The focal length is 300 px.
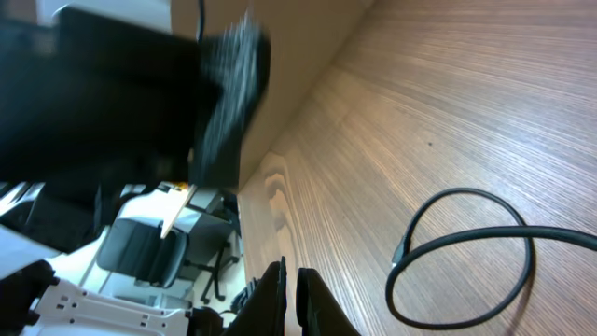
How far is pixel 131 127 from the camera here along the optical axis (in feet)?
0.41

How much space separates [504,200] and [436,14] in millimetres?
395

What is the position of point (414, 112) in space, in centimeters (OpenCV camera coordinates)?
(19.4, -8.9, 49.2)

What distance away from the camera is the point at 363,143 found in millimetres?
570

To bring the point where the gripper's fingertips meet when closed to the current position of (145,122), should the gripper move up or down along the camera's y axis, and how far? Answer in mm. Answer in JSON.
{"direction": "up", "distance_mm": 54}

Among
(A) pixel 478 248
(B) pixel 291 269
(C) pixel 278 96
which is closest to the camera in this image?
(A) pixel 478 248

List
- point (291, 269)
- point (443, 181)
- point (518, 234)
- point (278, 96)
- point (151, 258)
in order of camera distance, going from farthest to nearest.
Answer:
point (151, 258) → point (278, 96) → point (291, 269) → point (443, 181) → point (518, 234)

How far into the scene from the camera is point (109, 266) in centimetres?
246.7

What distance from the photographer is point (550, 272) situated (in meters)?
0.27

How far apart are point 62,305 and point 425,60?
0.66 meters

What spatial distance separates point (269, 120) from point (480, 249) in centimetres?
68.2

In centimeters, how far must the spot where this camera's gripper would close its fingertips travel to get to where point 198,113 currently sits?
8.5

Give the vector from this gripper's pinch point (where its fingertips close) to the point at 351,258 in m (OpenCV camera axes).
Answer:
(0.087, 0.106, 0.375)

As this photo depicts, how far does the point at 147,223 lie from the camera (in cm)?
259.8

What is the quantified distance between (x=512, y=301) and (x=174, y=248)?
2731mm

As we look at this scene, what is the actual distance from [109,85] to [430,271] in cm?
36.8

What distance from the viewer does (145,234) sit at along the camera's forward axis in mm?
2571

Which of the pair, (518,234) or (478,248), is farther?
(478,248)

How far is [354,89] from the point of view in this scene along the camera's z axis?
0.68 m

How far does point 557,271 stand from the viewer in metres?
0.26

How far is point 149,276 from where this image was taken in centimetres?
257.1

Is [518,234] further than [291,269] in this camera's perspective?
No

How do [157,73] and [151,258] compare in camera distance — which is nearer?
[157,73]

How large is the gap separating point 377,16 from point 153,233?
2.51m

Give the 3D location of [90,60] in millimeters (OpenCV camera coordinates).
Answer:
(-78, -41, 114)

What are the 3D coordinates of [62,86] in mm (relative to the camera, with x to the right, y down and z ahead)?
(-87, -30, 111)

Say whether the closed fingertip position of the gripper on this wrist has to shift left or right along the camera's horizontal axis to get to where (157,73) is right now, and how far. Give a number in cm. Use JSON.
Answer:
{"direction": "left", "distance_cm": 5.8}
